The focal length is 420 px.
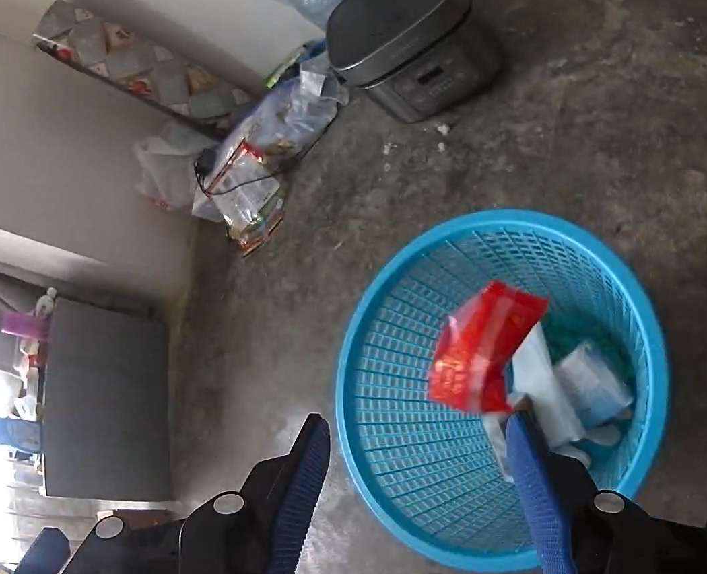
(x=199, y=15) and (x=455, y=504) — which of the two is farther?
(x=199, y=15)

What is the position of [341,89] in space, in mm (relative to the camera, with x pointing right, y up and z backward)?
(-40, 447, -867)

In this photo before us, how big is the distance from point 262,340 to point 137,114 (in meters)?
0.94

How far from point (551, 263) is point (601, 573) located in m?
0.28

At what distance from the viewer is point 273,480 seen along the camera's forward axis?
89mm

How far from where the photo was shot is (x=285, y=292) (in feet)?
2.69

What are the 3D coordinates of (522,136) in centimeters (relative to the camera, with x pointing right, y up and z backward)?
(23.5, 22.3, -53.6)

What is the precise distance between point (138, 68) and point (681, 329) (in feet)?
4.33

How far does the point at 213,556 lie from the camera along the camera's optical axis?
0.06 meters

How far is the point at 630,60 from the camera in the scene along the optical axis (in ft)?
1.43

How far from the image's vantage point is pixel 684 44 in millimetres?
374

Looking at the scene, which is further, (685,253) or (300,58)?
(300,58)

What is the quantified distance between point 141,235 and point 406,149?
866mm

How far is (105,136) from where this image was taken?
42.57 inches

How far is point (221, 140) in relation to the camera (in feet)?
3.81

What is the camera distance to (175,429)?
42.21 inches

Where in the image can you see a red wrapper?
(485,345)

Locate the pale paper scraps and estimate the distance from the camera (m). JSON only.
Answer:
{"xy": [583, 392], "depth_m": 0.322}

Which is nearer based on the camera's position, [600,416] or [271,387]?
[600,416]
